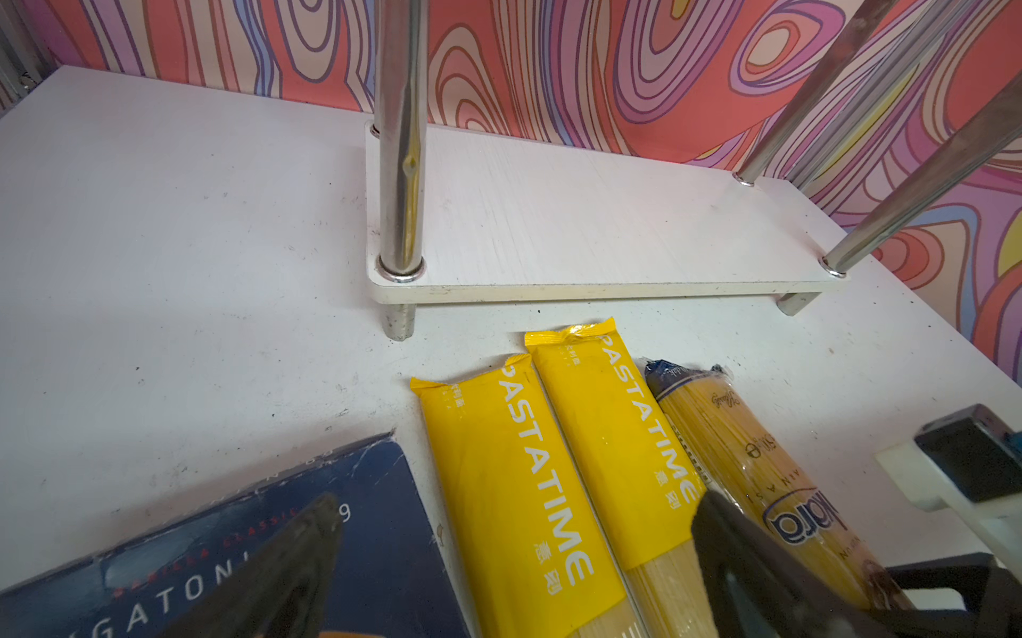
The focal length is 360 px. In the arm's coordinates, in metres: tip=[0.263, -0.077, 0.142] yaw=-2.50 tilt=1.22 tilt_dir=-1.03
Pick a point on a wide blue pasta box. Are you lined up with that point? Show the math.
Wide blue pasta box: at (377, 525)
Going straight down, the gripper lands at: (441, 595)
Error right in the picture ~ -0.036 m
Error up in the picture ~ 0.013 m
Picture right, in the arm's axes = (cos(yaw), sin(yaw)) = (cos(-2.50), sin(-2.50)) = (-0.801, -0.598)
Picture up, in the arm's axes = (-sin(yaw), cos(yaw)) = (0.598, -0.801)
Move = error right * picture right + error up * picture up = -0.036 * (-0.801, -0.598) + 0.013 * (0.598, -0.801) = (0.037, 0.011) m
Goal = tip + move = (0.263, -0.077) + (0.037, 0.011) = (0.300, -0.066) m
Length of the move = sqrt(0.037**2 + 0.011**2) = 0.039 m
Lined up (within 0.02 m)? 0.039 >= 0.02, so no
